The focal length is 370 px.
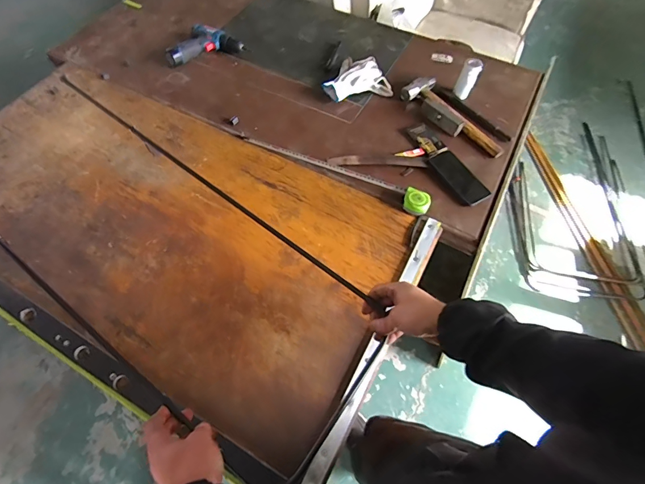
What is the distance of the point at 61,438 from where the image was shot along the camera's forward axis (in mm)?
1205

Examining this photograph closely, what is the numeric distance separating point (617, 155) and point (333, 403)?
2168mm

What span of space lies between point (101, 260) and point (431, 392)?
1200 mm

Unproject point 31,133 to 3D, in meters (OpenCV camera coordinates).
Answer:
(-0.791, -0.295, 0.945)

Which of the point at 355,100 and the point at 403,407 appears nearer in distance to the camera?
the point at 355,100

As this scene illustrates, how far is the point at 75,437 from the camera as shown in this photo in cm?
121.4

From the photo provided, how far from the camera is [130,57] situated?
1.101 m

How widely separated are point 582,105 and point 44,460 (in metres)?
3.014

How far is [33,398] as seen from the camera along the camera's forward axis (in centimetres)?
129.3

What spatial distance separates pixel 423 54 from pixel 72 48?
109.5 centimetres

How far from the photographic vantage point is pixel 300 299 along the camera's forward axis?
0.766 metres

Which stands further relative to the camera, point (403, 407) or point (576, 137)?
point (576, 137)

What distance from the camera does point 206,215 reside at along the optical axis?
2.779ft

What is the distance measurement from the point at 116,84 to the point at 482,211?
1.049 m

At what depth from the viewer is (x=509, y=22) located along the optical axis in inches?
75.22

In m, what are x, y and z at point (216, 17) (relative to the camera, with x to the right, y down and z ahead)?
(-0.376, -0.790, 1.289)

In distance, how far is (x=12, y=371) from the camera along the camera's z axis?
131.0 centimetres

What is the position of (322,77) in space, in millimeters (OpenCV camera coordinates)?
(-5, -487, 1115)

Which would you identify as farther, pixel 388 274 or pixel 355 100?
pixel 355 100

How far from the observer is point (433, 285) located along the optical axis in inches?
65.96

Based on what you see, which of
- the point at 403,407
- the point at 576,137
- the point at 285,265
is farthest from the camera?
the point at 576,137

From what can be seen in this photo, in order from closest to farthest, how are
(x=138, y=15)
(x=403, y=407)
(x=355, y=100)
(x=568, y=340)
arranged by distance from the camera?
(x=568, y=340), (x=355, y=100), (x=138, y=15), (x=403, y=407)

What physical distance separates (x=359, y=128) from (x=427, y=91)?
8.63 inches
